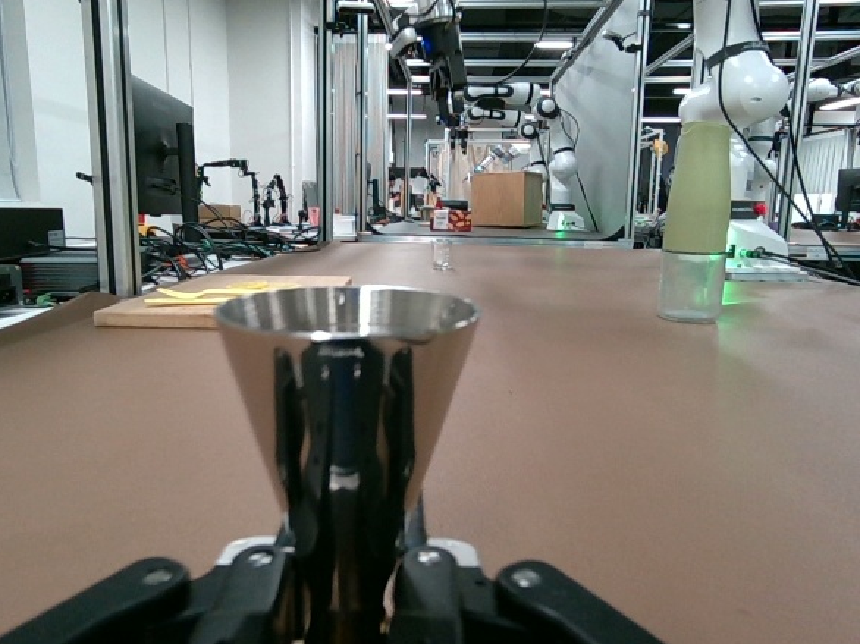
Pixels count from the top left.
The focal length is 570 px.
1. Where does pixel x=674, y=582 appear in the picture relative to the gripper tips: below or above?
Below
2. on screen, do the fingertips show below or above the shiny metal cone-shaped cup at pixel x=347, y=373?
Below
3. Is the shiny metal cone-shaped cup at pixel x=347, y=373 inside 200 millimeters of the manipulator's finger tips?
Yes
